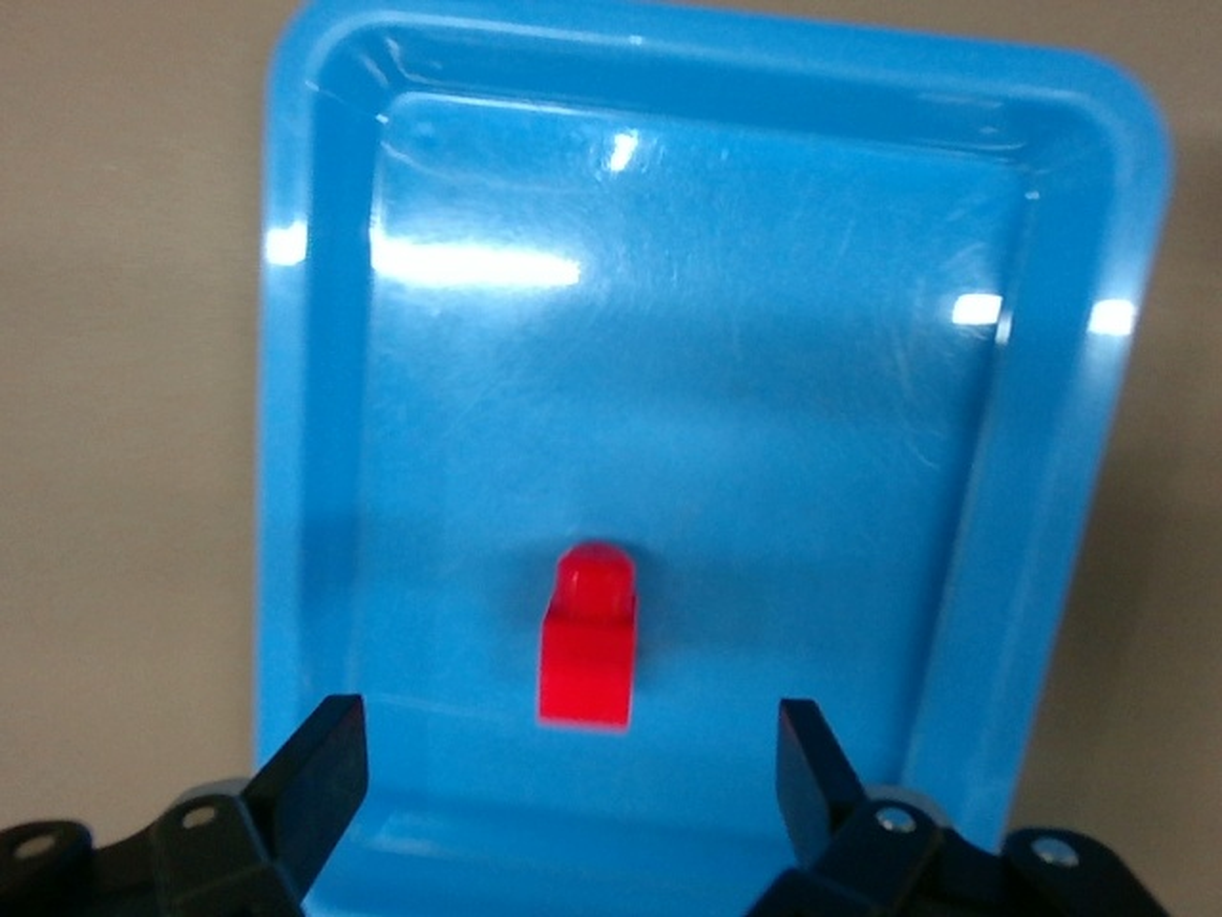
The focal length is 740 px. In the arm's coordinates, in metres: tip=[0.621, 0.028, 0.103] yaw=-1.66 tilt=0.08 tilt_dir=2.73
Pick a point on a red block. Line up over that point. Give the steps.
Red block: pixel (590, 635)
Where the gripper would land: (591, 618)
Offset right in the picture ≈ -0.001 m
Offset up in the picture ≈ -0.005 m
Picture right, in the arm's axes = (cos(yaw), sin(yaw)) = (cos(-1.66), sin(-1.66)) = (-0.089, -0.996)
Picture up, in the arm's axes = (-sin(yaw), cos(yaw)) = (0.996, -0.089)
Move = offset right × picture right + offset up × picture up = -0.001 × (-0.089, -0.996) + (-0.005) × (0.996, -0.089) = (-0.005, 0.001) m
Goal = tip + move = (0.621, 0.028) + (-0.005, 0.001) = (0.616, 0.029) m
Distance to move = √((-0.005)² + 0.001²) = 0.005 m
Already lined up (within 0.02 m)? 0.005 < 0.02, so yes
